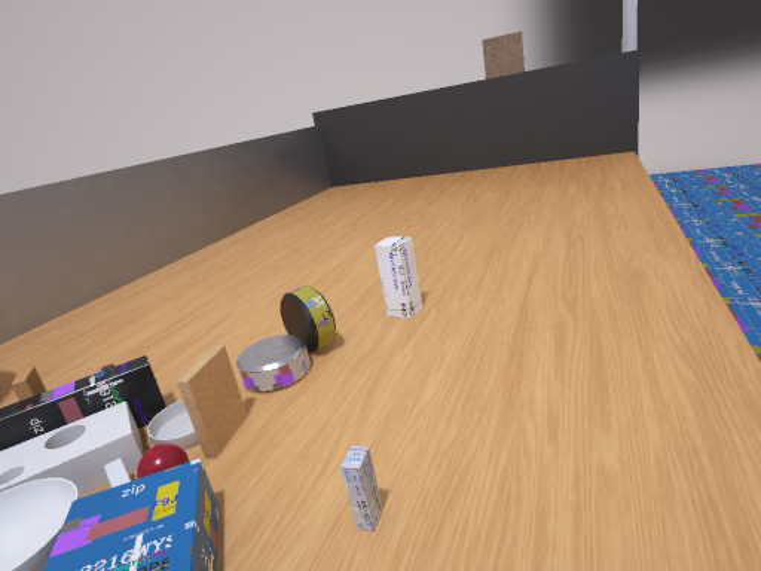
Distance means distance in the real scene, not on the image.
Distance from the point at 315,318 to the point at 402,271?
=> 5.5 in
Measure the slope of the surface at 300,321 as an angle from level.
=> 89 degrees
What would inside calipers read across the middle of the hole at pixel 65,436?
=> 1.4 in
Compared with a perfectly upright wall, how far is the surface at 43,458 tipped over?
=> 90 degrees
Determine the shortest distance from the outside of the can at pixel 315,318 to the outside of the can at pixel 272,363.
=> 0.3 in
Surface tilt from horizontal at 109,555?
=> 0 degrees
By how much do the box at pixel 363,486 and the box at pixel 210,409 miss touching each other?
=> 6.7 in
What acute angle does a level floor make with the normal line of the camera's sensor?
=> 20 degrees
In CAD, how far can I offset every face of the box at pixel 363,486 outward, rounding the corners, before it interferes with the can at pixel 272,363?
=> 8.4 in
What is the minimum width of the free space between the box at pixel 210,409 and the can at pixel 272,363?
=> 1.6 in
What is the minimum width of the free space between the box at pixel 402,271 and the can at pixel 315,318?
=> 3.9 in
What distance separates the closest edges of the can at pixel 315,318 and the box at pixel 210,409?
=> 4.7 in
